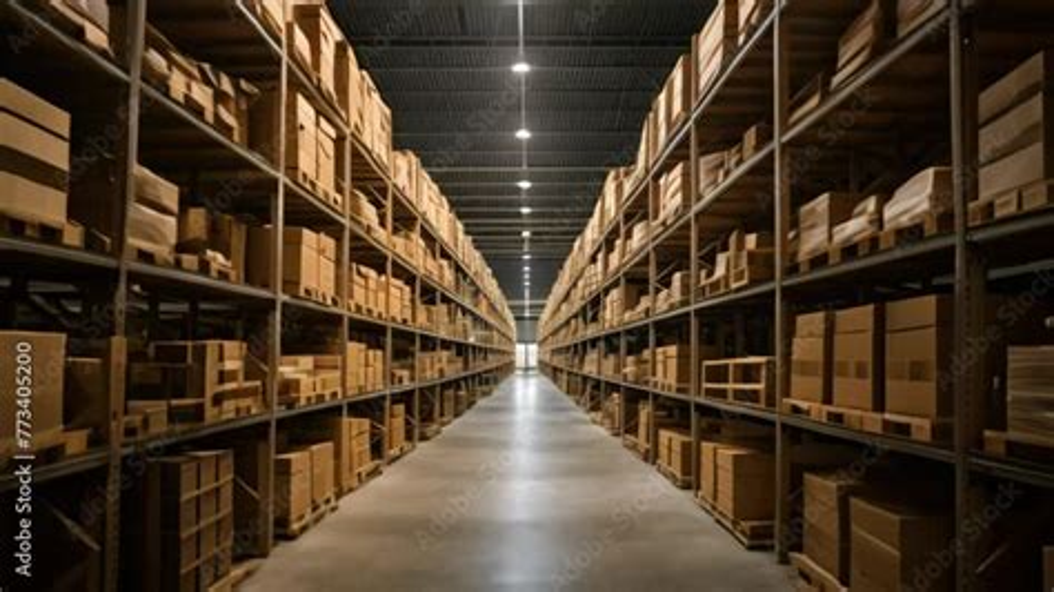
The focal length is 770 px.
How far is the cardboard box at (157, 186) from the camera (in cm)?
409.6
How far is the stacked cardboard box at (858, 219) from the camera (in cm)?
426.2
